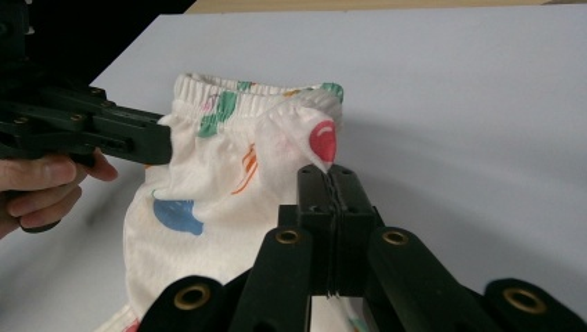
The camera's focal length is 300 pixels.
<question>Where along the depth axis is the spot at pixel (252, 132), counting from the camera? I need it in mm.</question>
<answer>The camera is 138 mm from the spot at pixel (252, 132).</answer>
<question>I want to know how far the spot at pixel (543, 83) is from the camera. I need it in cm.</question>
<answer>14.4 cm, roughly.</answer>
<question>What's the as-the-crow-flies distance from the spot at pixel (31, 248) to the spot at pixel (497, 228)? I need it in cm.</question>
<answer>About 36.4 cm, straight-line.</answer>
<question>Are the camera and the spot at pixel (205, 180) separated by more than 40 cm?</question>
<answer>no</answer>
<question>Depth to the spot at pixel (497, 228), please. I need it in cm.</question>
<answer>Roughly 11.9 cm from the viewpoint.</answer>
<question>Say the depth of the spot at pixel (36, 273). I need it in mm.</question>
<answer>About 249 mm.</answer>
